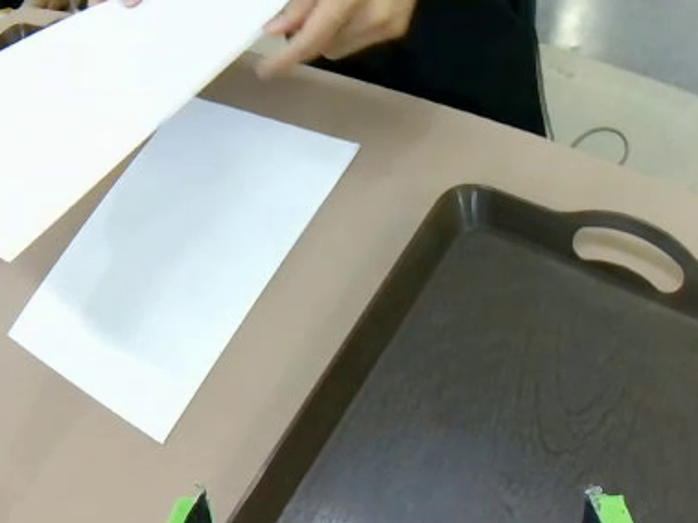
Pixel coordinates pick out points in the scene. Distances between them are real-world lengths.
the point at column 689, row 129 ↔ the point at column 105, row 11 distance	157.1 cm
the point at column 686, row 468 depth estimate	36.7 cm
spatial distance the point at column 540, row 326 to the point at column 242, row 28	30.2 cm
the point at column 592, row 124 to the point at column 415, row 284 straight line	141.2 cm
distance camera to the point at column 105, row 11	54.3 cm
the point at column 242, row 28 or the point at column 592, row 124 nearer camera	the point at column 242, row 28
